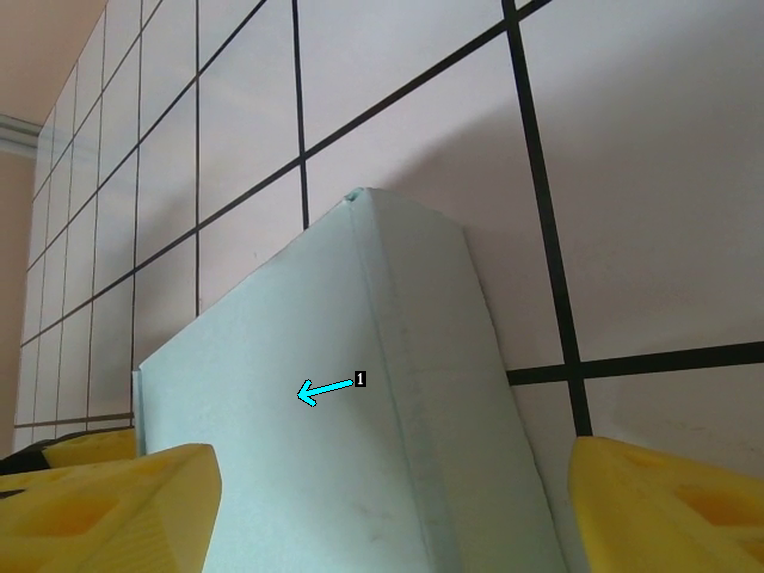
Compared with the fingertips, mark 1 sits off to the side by 2.3 cm left.
